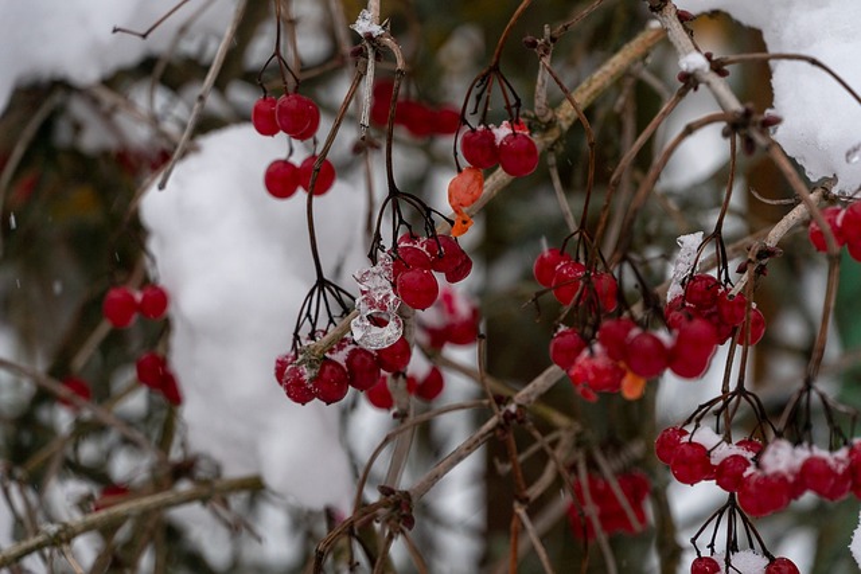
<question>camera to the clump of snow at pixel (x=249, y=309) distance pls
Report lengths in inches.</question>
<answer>17.3 in.</answer>
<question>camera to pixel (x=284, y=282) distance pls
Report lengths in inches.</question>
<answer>17.5 in.</answer>
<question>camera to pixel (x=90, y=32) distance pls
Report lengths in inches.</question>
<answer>19.1 in.</answer>
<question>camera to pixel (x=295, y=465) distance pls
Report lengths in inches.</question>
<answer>16.8 in.</answer>
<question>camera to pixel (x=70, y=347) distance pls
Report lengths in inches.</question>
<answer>21.6 in.</answer>
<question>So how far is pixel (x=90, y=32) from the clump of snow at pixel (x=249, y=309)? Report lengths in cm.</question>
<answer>10.7 cm.</answer>
